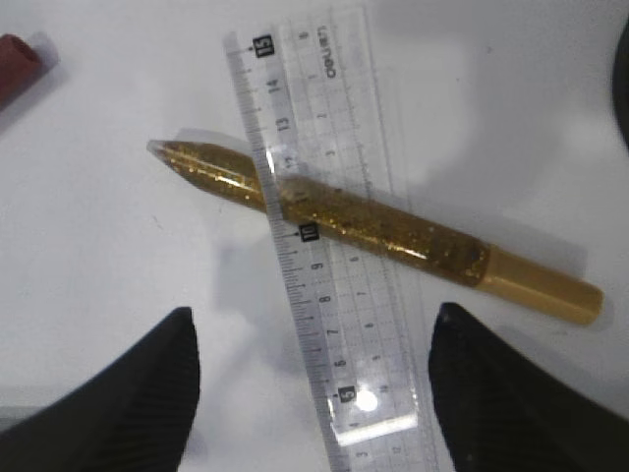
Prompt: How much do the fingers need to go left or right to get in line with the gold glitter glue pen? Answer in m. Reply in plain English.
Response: I'd say 0.034m right.

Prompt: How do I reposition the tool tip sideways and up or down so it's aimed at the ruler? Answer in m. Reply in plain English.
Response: Slide 0.002m left and 0.055m up.

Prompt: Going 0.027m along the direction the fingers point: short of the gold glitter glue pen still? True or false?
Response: false

